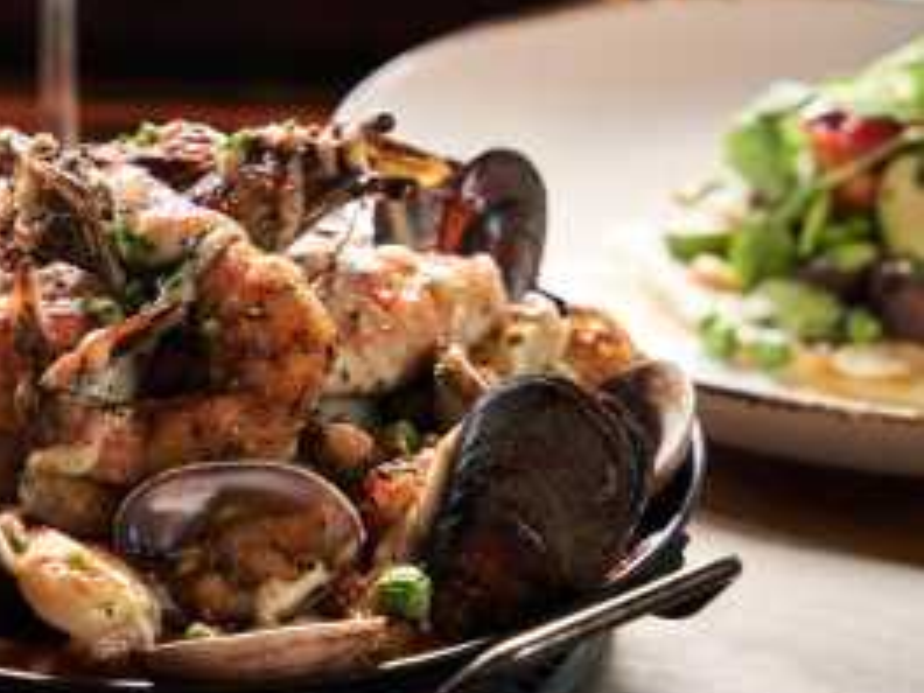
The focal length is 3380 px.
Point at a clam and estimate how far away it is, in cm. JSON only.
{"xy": [285, 652], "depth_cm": 69.2}
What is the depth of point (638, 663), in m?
0.80
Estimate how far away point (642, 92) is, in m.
1.11
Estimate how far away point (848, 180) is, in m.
1.00
